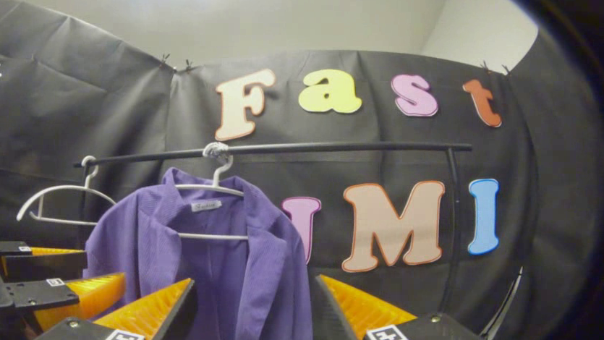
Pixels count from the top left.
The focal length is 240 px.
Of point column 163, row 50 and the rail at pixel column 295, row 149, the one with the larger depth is point column 163, row 50.
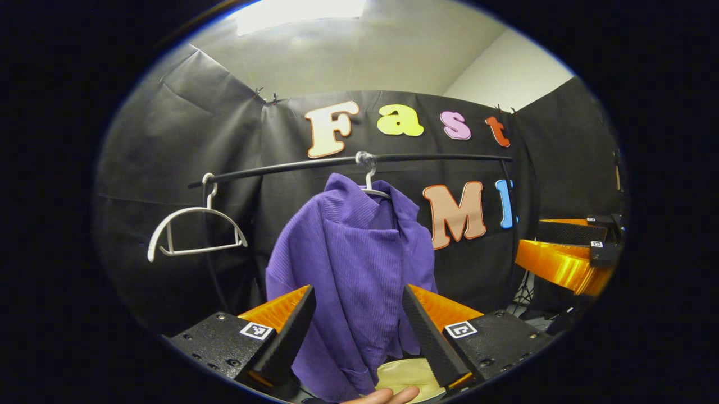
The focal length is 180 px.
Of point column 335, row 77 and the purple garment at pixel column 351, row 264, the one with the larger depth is point column 335, row 77.
